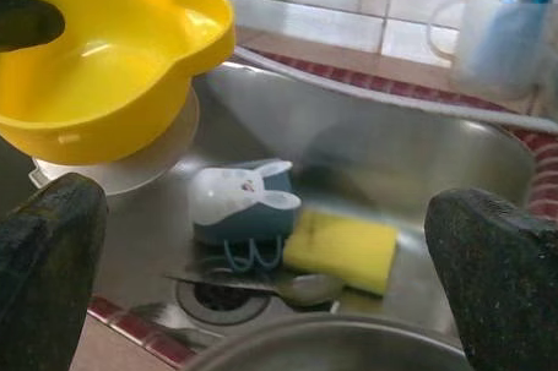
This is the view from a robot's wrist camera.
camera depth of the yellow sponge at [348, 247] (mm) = 456
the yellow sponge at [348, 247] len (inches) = 3.7
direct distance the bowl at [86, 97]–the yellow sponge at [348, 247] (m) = 0.288
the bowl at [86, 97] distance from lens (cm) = 27.2
